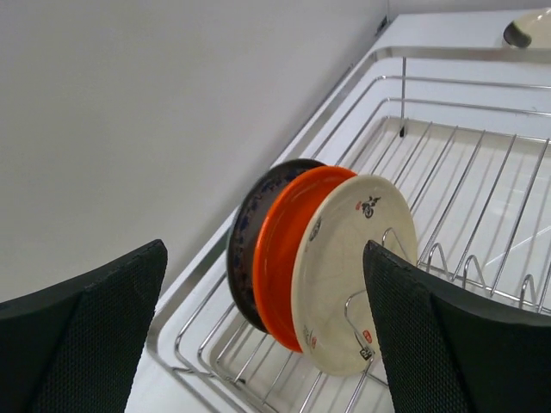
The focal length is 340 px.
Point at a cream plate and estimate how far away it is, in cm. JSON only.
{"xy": [366, 206], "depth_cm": 26.5}
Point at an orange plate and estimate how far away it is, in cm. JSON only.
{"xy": [297, 202], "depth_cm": 24.1}
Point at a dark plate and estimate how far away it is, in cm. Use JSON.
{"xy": [264, 191], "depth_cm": 25.2}
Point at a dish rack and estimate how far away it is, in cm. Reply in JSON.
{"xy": [450, 124], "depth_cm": 41.8}
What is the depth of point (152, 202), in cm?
38.5
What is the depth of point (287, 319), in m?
0.23
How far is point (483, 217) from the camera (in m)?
0.34
